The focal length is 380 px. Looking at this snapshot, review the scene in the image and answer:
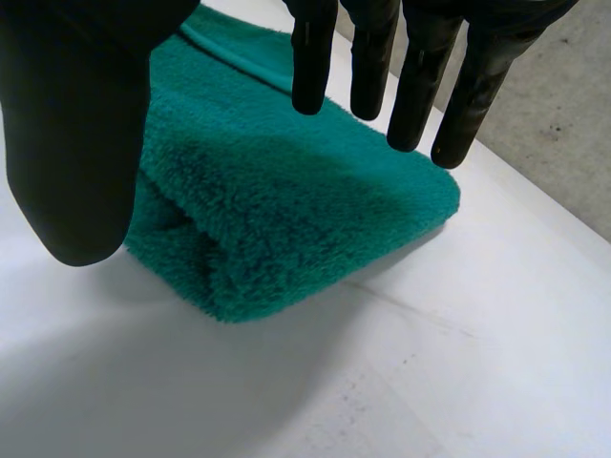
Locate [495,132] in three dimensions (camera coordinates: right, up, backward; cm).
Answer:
(30.5, 14.8, -58.8)

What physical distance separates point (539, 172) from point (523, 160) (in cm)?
2.9

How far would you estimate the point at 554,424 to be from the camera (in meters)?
0.177

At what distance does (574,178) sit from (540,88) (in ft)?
0.460

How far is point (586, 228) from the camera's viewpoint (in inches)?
20.63

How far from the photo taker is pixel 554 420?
17.9 cm

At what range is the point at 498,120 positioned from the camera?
1.911 ft

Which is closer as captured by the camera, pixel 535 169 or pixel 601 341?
pixel 601 341

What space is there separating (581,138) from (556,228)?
0.611 ft

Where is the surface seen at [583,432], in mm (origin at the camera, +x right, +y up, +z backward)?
(138, -101, -182)

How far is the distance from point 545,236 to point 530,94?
0.278 m

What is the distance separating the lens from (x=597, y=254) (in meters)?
0.438

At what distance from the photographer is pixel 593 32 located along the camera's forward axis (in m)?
0.493

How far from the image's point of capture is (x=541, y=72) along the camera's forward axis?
0.535 metres

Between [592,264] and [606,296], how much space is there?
0.214 ft

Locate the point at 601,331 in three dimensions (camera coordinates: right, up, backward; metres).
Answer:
(0.220, -0.078, -0.273)

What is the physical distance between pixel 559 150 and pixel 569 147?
12 mm

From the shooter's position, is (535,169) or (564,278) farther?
(535,169)

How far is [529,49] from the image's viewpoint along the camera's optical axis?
538mm

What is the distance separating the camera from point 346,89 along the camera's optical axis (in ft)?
1.406
